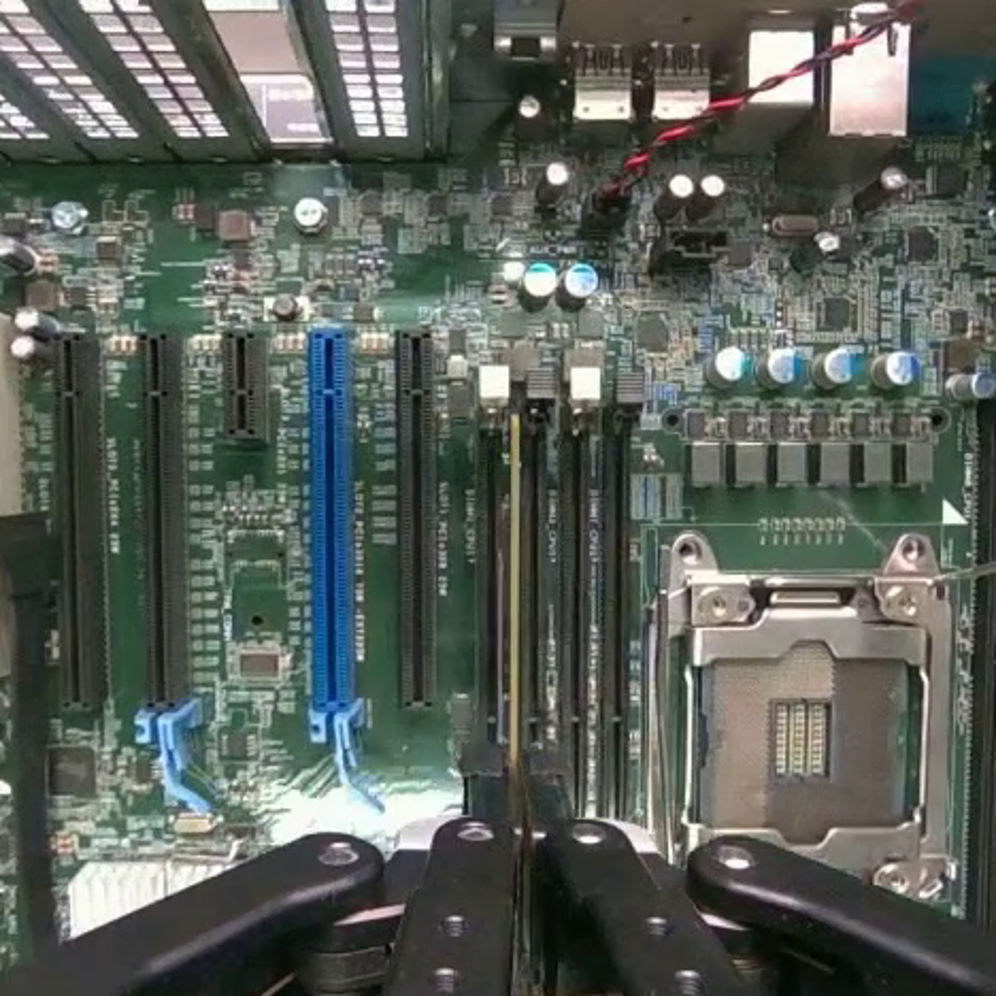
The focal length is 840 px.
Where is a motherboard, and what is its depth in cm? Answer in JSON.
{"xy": [413, 469], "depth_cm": 20.3}
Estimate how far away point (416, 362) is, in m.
0.198
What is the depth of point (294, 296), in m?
0.205
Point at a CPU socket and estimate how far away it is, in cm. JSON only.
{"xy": [816, 679], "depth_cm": 20.7}
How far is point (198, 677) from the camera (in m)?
0.209
